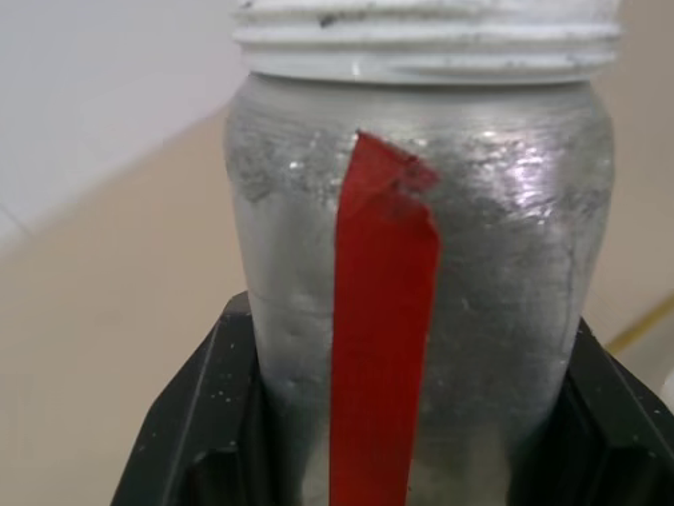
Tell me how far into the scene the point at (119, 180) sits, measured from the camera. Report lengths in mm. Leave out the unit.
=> 406
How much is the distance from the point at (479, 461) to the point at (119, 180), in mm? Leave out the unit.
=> 399
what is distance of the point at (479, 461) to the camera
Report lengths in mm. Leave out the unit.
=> 62
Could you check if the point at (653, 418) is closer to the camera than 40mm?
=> No
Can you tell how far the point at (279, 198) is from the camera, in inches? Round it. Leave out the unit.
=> 2
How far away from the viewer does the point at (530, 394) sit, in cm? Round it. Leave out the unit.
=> 6
